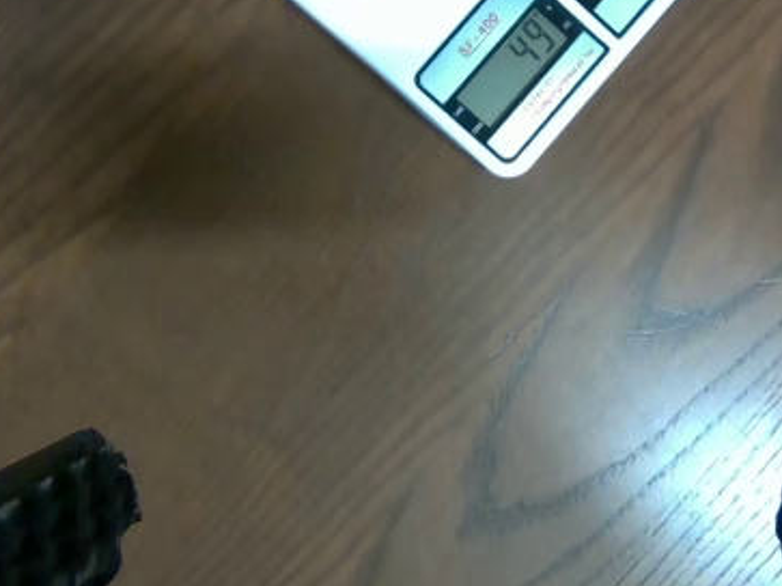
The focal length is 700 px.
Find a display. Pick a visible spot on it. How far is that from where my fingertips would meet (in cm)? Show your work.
Where the fingertips would meet: at (452, 484), depth ≈ 9.5 cm
Display: at (533, 42), depth ≈ 29.9 cm
Forward = object depth - fingertip depth = 29.9 - 9.5 = 20.4 cm
Right of the fingertips ≈ 3.2 cm
Down from the fingertips ≈ -11.7 cm
Distance = √(forward² + right² + down²) = √(20.4² + 3.2² + (-11.7)²) = 23.7 cm
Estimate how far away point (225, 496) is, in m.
0.308
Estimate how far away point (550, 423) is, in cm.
30.9
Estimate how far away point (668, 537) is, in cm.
30.6
